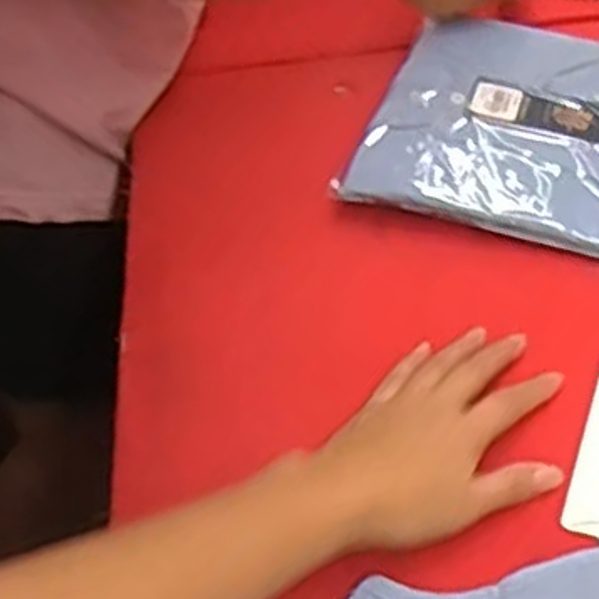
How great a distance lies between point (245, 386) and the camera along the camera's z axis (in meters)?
0.630

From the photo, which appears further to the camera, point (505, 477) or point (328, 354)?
point (328, 354)

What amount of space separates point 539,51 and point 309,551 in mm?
459

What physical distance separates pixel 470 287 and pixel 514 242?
0.136ft

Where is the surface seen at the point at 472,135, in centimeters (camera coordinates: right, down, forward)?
(11.7, -11.1, 69.7)

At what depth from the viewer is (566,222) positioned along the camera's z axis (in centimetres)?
65.3

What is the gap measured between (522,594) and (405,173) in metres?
0.293

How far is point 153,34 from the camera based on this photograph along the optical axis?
29.14 inches

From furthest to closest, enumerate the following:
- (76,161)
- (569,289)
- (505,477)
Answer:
1. (76,161)
2. (569,289)
3. (505,477)

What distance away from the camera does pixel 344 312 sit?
2.163 feet

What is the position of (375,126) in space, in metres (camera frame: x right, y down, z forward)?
(0.053, -0.119, 0.715)

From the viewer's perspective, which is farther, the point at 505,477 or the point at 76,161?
the point at 76,161

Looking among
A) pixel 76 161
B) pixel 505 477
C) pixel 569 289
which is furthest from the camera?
pixel 76 161

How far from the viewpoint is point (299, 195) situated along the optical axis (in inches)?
27.31

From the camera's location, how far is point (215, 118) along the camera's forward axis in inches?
29.19

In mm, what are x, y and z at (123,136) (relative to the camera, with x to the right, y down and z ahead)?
(-131, -123, 805)

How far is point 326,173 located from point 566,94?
0.183m

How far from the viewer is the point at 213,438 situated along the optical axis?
61.0cm

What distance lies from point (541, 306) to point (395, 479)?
0.180m

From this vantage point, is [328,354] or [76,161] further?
[76,161]

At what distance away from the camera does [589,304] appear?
2.036 ft

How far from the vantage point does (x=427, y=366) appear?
0.585 m

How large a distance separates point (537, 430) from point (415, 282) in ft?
0.468
